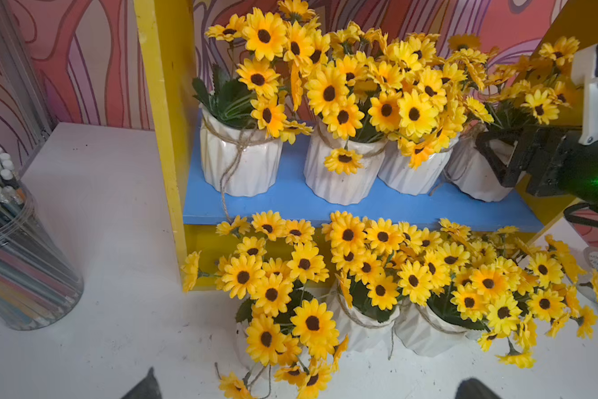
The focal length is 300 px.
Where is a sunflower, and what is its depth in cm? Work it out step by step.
Location: (264, 32)
Edge pixels: (257, 58), (270, 12)
Span in pixels = √((270 − 257)² + (58 − 12)²) = 48 px
Actual span ≈ 3.9 cm
Depth = focal length × actual span ÷ span in pixels = 300 × 3.9 ÷ 48 = 24.4 cm
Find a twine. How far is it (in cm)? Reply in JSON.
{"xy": [243, 142], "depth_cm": 29.2}
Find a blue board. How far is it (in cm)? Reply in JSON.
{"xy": [291, 198], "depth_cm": 35.9}
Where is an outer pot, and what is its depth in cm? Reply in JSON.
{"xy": [344, 188], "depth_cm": 34.7}
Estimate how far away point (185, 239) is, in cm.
33.6
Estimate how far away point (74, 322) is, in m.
0.357
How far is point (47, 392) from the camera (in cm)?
31.1
